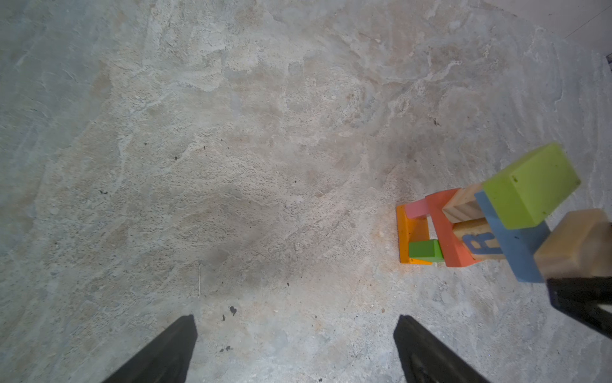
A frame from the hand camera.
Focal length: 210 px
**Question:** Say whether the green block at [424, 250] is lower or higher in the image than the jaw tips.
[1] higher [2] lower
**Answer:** [1] higher

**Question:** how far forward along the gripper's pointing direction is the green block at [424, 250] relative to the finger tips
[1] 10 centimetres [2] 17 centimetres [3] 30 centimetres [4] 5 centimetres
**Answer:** [1] 10 centimetres

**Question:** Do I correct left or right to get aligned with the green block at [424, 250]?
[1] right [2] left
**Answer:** [1] right

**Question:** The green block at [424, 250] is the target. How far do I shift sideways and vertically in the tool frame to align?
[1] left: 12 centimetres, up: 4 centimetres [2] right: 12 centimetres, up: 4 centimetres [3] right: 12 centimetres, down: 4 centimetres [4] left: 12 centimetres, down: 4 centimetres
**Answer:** [3] right: 12 centimetres, down: 4 centimetres

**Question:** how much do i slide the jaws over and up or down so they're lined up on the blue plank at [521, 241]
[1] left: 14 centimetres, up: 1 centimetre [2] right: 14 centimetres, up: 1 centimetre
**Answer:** [2] right: 14 centimetres, up: 1 centimetre

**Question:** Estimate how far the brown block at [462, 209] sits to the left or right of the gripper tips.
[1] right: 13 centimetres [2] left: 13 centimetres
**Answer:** [1] right: 13 centimetres

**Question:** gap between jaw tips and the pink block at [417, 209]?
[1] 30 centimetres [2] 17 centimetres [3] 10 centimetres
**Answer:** [2] 17 centimetres

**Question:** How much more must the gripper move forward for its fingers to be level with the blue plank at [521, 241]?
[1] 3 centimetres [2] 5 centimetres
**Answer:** [2] 5 centimetres

